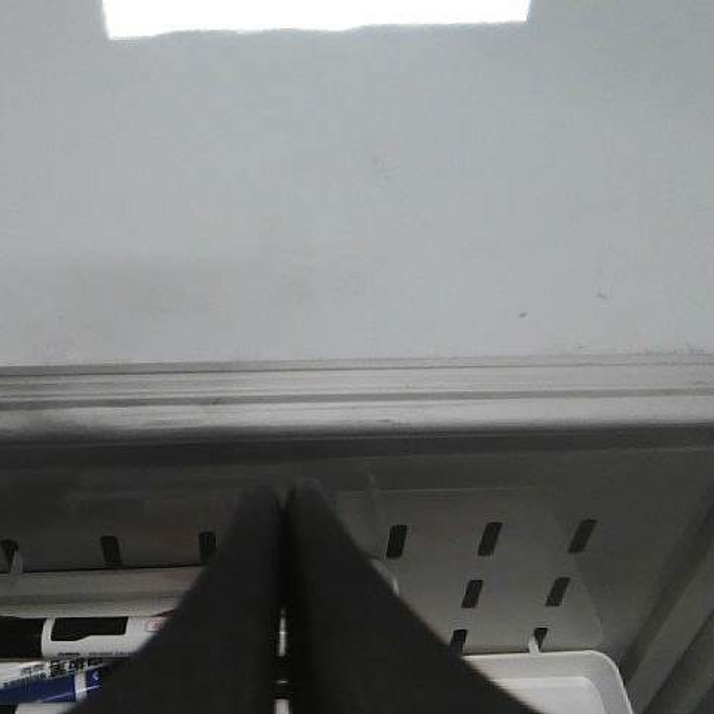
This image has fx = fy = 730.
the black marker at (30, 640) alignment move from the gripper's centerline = left by 10.1 cm, then down by 14.4 cm
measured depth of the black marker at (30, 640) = 29.3 cm
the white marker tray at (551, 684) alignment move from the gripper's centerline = right by 13.8 cm, then down by 22.8 cm
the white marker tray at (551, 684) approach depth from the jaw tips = 19.2 cm
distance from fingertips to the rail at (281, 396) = 8.1 cm
